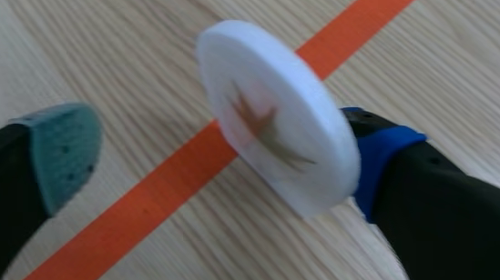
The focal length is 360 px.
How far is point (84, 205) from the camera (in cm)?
15.2
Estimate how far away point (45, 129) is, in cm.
9.9
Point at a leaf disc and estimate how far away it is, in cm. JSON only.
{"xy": [269, 133], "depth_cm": 10.3}
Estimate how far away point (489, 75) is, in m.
0.165
